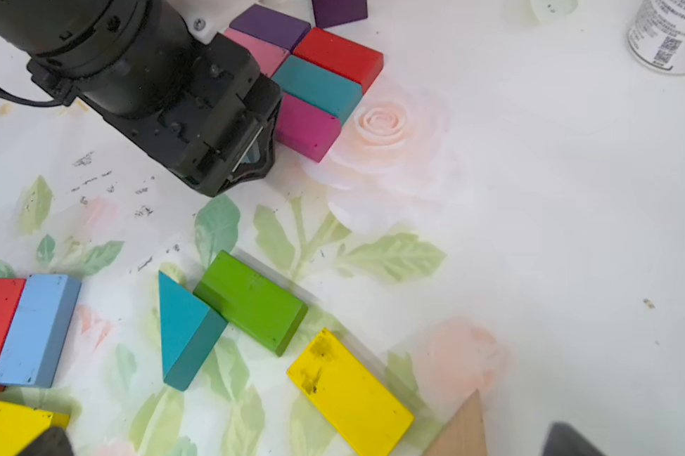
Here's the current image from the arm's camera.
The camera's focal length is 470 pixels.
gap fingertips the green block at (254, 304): 17 centimeters
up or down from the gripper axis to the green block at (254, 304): down
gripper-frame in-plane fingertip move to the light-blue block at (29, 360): left 16 centimeters, then down 12 centimeters
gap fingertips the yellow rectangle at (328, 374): 15 centimeters
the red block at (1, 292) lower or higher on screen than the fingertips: higher
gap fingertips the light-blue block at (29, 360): 23 centimeters
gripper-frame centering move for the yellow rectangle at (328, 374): right 1 centimeter, then down 10 centimeters
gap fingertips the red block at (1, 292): 27 centimeters
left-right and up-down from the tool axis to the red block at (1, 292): left 19 centimeters, then down 10 centimeters
